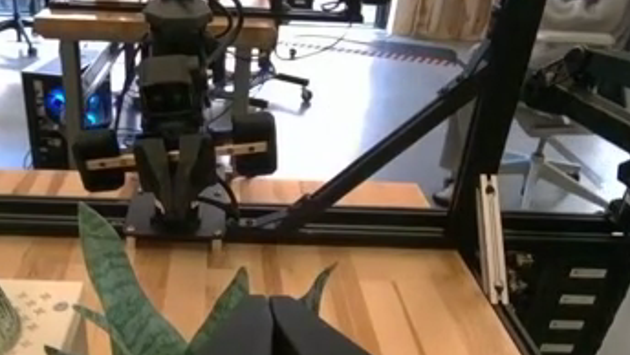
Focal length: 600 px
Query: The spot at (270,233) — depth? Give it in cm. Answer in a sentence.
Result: Looking through the camera, the spot at (270,233) is about 67.1 cm away.
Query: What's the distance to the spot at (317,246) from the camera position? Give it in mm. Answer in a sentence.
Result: From where the picture was taken, the spot at (317,246) is about 687 mm away.
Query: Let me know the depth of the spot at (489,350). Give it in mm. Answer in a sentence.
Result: From the lens, the spot at (489,350) is about 567 mm away.
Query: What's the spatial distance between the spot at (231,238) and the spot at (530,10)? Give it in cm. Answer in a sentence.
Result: In the real scene, the spot at (231,238) and the spot at (530,10) are separated by 38.4 cm, point to point.
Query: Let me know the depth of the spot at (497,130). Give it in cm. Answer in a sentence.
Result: Measured from the camera, the spot at (497,130) is 69.4 cm away.
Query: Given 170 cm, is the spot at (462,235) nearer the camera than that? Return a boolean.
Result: true
